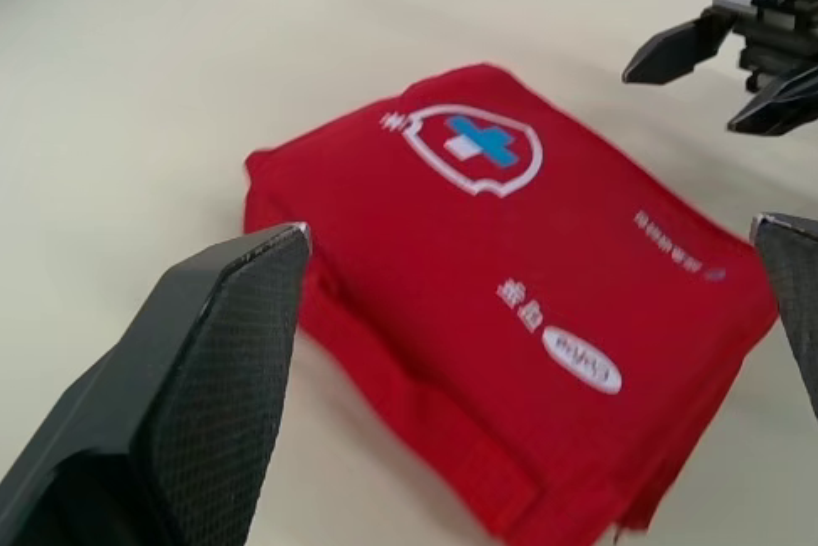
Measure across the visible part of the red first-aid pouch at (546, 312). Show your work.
True span ≈ 18.2 cm
Opposite edges: (356, 111), (685, 459)
Span in pixels = sqrt((685 - 356)^2 + (459 - 111)^2) = 479 px
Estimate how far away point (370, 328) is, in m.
0.221
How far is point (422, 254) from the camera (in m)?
0.234
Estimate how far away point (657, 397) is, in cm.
21.0
